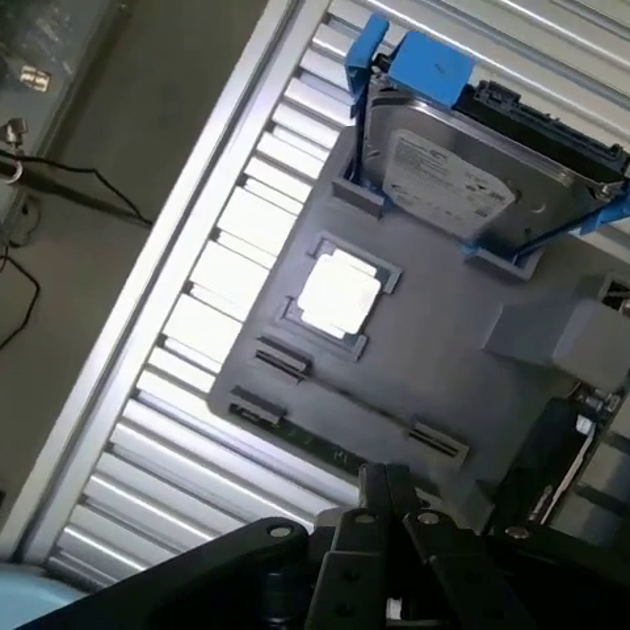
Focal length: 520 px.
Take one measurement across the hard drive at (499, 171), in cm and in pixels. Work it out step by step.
Actual size ≈ 9.8 cm
Edges: (367, 105), (586, 215)
Apparent size = √((586 - 367)² + (215 - 105)²) = 245 px
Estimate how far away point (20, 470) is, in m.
1.215
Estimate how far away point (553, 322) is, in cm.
21.8
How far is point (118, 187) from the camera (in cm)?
118.7
